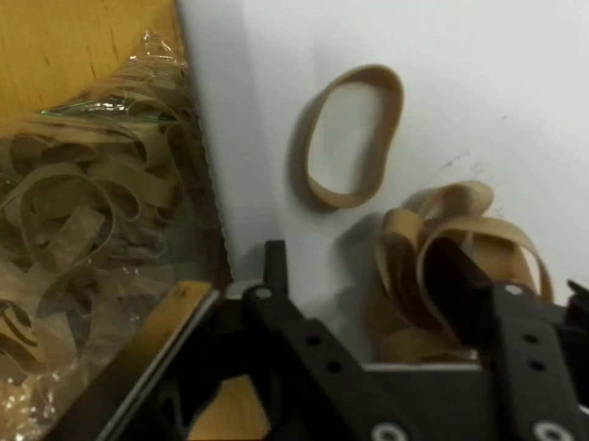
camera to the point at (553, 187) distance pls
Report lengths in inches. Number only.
6.4
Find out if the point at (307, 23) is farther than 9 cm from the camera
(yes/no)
yes
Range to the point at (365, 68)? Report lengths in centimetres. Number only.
15.3
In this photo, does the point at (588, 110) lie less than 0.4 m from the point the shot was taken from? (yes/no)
yes
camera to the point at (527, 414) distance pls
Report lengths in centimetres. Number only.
7.2
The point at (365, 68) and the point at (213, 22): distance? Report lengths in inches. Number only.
2.1
